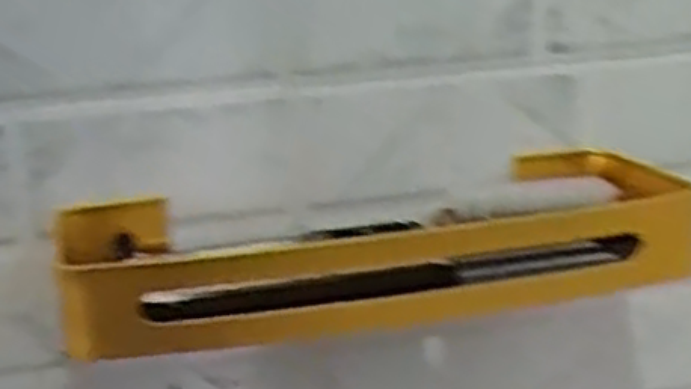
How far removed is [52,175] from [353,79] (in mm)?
178

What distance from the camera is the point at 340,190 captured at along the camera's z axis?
613 mm

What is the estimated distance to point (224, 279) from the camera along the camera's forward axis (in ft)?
1.599

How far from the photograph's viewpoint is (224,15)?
1.855ft

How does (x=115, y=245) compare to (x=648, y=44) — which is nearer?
(x=115, y=245)

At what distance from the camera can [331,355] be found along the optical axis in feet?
2.047

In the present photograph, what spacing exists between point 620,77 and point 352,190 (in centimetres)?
17.7

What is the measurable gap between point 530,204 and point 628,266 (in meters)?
0.083

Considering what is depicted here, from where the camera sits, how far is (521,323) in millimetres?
646

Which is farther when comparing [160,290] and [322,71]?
[322,71]

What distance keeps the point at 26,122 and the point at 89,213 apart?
0.196 feet

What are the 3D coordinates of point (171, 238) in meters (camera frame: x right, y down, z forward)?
(-0.098, 0.025, 0.582)

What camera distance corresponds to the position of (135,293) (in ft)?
1.507

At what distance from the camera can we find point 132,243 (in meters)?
0.573

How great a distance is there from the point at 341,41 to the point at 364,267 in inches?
5.54

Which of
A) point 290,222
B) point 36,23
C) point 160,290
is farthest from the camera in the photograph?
point 290,222

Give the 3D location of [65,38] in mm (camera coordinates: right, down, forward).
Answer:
(-148, -83, 549)

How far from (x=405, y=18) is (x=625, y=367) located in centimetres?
26.6

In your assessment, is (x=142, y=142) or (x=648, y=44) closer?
(x=142, y=142)

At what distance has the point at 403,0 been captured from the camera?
23.56 inches

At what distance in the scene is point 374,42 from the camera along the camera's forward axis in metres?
0.600

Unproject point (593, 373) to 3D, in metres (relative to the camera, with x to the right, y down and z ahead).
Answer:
(0.158, 0.114, 0.668)

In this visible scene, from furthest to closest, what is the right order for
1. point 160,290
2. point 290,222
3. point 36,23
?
point 290,222
point 36,23
point 160,290
